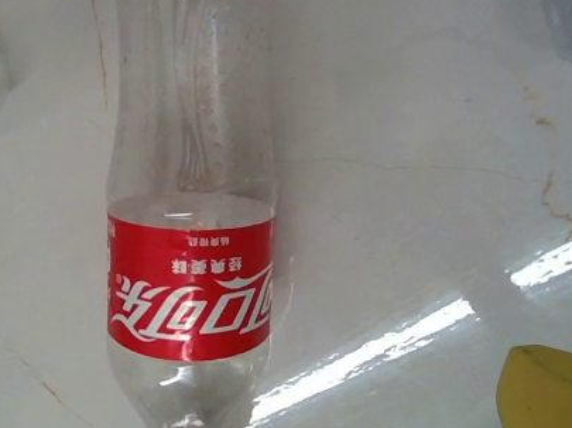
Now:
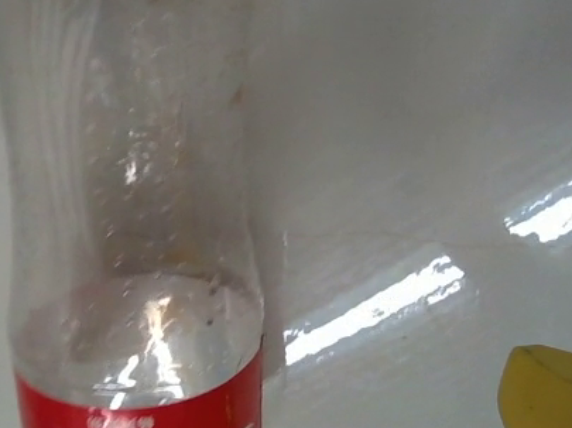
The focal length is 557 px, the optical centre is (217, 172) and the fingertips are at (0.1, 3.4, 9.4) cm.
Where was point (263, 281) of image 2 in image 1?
[279, 191]
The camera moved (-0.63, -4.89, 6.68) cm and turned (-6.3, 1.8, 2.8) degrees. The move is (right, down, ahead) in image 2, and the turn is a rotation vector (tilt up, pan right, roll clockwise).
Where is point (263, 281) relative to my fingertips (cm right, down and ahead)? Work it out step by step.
Match in image 1: (279, 191)
Lens distortion: small
Without the rotation = (279, 191) rotated by (6.3, -1.8, -2.8) degrees = (261, 127)
Parallax in y = 127 - 281 = -154 px
Pixels from centre = 127 - 172 = -45 px
Depth = (focal length · move down - pixels from centre · move ahead) / parallax = (557 · (-4.89) - (-45) · 6.68) / (-154) = (-2723.73 - (-300.6)) / (-154) = -2423.13 / (-154) = 15.7 cm
Right of the camera = (x - centre x) · depth / focal length = (263 - 217) · 15.7 / 557 = 1.3 cm
Down from the camera = (y - centre y) · depth / focal length = (281 - 172) · 15.7 / 557 = 3.1 cm
From the fingertips = (right, down, depth) - fingertips = (1.3, 3.1, 15.7) - (0.1, 3.4, 9.4) = (1.2, -0.3, 6.3) cm
If I closed now, would that point be between the fingertips? no
